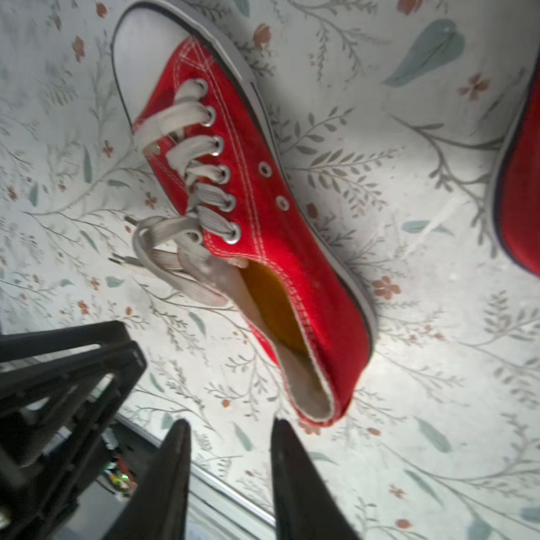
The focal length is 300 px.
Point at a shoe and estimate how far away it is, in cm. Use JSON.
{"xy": [230, 173], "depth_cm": 15.4}
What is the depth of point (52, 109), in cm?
29.6
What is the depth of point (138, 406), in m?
0.358
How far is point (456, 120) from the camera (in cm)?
14.7
